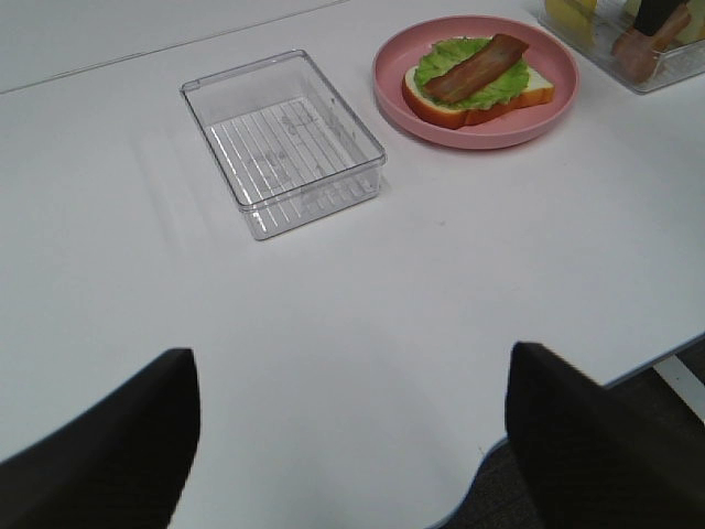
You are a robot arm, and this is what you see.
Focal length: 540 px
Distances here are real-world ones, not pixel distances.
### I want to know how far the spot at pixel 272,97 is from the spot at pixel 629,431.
~54.8 centimeters

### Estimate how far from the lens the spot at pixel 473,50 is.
~58.6 centimeters

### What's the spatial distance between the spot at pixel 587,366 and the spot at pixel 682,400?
~89.1 centimeters

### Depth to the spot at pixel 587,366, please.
~38.2 centimeters

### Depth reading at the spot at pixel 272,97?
~58.4 centimeters

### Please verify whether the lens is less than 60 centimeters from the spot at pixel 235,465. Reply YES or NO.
YES

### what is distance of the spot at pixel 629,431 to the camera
~8.2 centimeters

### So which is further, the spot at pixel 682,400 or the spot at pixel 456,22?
The spot at pixel 682,400

